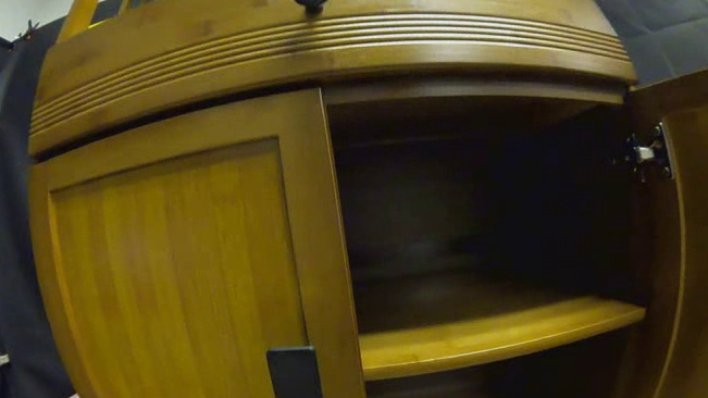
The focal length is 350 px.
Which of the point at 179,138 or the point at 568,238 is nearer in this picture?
the point at 179,138

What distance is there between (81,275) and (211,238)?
0.437 feet

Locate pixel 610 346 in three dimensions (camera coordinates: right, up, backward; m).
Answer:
(0.282, -0.162, -0.266)

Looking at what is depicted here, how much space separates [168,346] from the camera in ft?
0.709

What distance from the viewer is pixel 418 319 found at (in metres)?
0.329

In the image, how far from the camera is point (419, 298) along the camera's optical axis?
40.9cm

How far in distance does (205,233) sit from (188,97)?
0.115m

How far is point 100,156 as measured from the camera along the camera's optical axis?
22.3cm

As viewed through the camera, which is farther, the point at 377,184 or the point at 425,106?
the point at 377,184

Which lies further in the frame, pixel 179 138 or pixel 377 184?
pixel 377 184

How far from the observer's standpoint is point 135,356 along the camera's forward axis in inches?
8.43

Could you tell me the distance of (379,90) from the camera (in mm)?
239

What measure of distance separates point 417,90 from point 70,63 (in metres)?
0.324

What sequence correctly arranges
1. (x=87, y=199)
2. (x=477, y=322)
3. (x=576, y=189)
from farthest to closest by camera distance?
(x=576, y=189) → (x=477, y=322) → (x=87, y=199)

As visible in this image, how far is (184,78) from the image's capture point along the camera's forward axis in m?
0.228

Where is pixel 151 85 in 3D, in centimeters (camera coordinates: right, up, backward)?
(-15.5, 10.9, -22.8)

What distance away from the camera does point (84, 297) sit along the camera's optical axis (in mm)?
216

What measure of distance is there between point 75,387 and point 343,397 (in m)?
0.262

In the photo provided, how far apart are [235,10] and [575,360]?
562 mm

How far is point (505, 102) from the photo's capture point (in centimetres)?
26.8

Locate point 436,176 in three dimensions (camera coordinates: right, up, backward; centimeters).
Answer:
(13.7, 4.4, -56.8)

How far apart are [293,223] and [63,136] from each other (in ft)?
0.748

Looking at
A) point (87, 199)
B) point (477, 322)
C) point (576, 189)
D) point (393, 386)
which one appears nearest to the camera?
point (87, 199)
